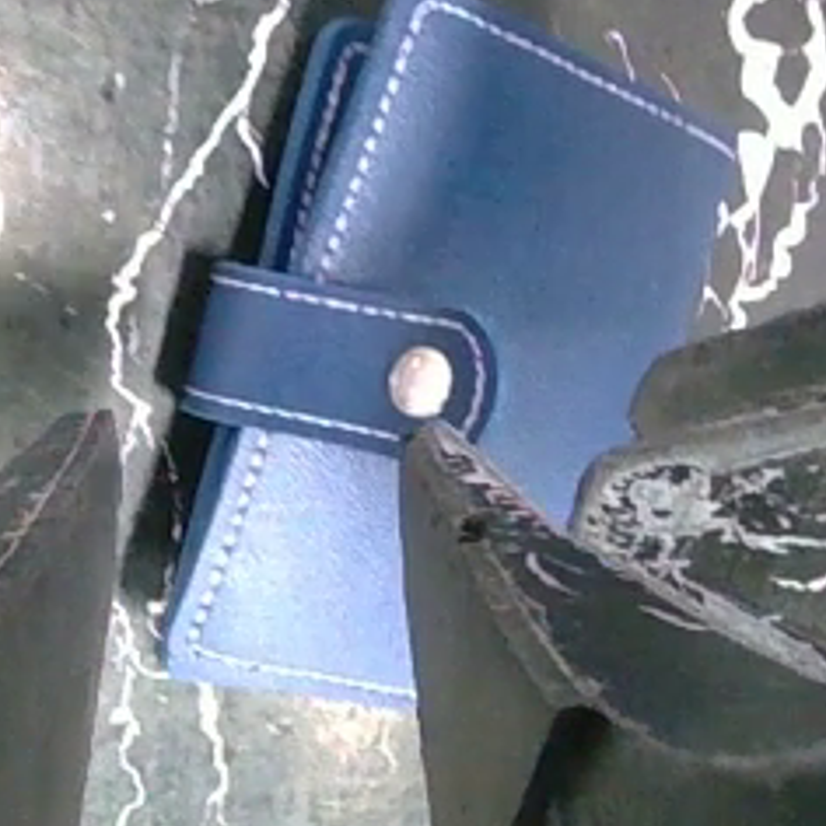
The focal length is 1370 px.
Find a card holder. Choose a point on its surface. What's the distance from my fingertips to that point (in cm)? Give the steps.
Where the fingertips would meet: at (253, 449), depth ~ 14.9 cm
Card holder: at (495, 208), depth ~ 20.2 cm
Ahead = object depth - fingertip depth = 20.2 - 14.9 = 5.3 cm
Right of the fingertips ~ 3.5 cm
Down from the fingertips ~ -2.9 cm
Distance = sqrt(ahead**2 + right**2 + down**2) = sqrt(5.3**2 + 3.5**2 + (-2.9)**2) = 7.0 cm
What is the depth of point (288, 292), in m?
0.191
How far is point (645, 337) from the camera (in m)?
0.224
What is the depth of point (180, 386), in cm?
20.4
